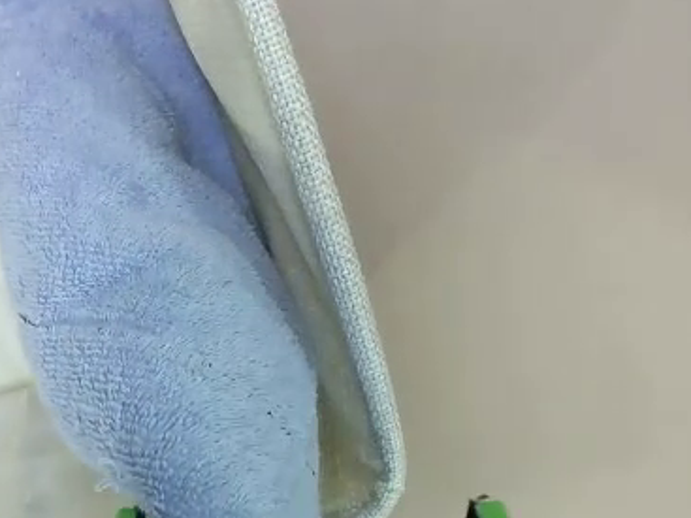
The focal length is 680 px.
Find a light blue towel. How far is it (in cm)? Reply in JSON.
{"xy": [168, 356], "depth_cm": 14.3}
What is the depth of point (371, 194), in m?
0.282
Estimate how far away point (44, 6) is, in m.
0.179
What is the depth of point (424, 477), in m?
0.357
